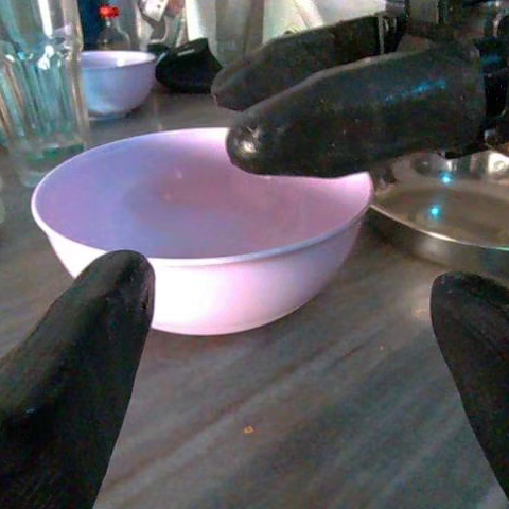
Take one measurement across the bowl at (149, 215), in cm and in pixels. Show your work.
True size ≈ 13.1 cm
Edges: (42, 181), (334, 274)
Size in the image = sqrt((334 - 42)^2 + (274 - 181)^2) = 306 px
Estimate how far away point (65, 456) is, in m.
0.059
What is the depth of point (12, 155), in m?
0.313
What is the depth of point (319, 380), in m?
0.167
